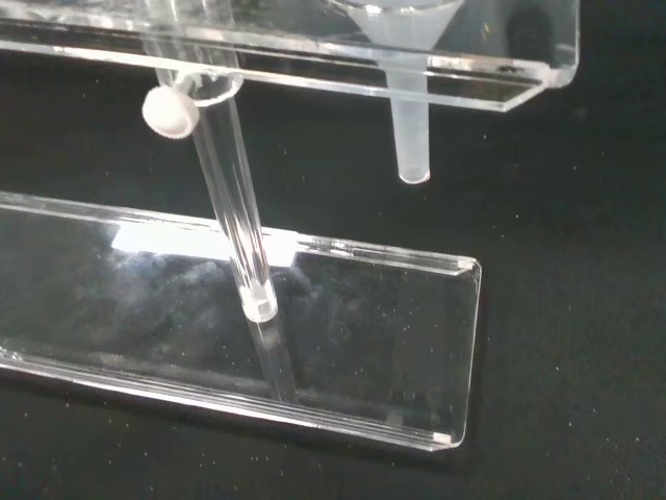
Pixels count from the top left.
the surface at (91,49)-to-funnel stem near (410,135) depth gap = 43mm
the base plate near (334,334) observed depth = 290mm
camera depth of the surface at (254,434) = 266mm
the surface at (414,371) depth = 278mm
